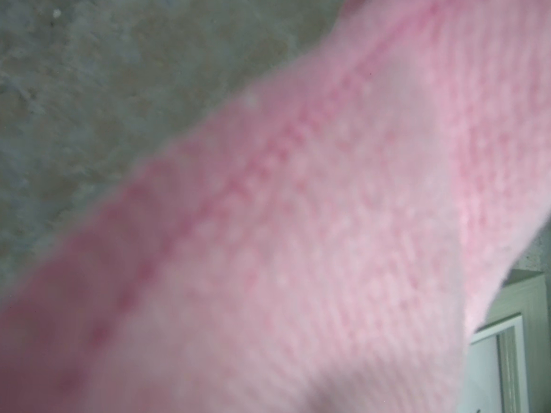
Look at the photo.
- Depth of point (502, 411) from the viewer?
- 16.1 cm
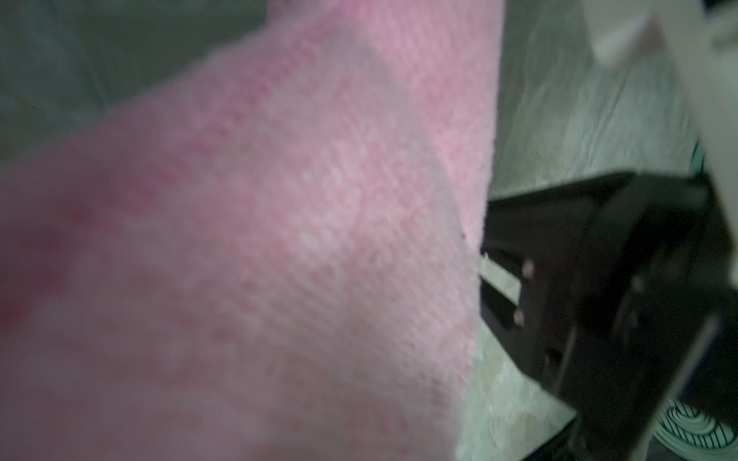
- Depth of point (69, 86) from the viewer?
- 9.0 cm
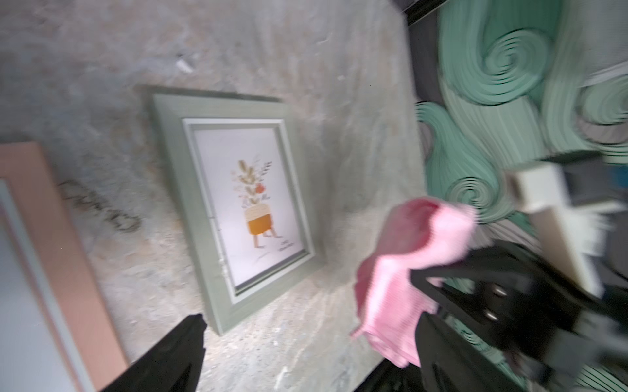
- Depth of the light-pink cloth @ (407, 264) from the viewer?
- 18.8 cm
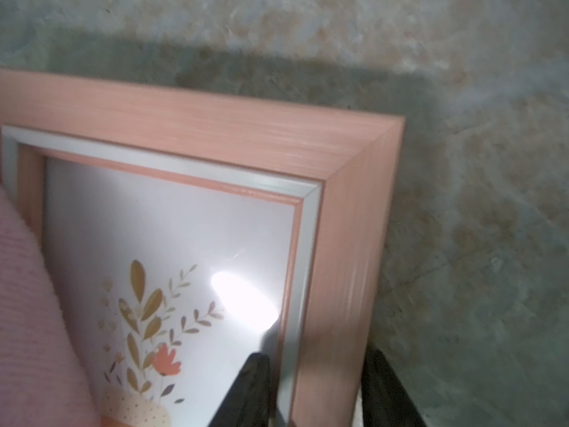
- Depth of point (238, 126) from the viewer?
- 8.0 cm
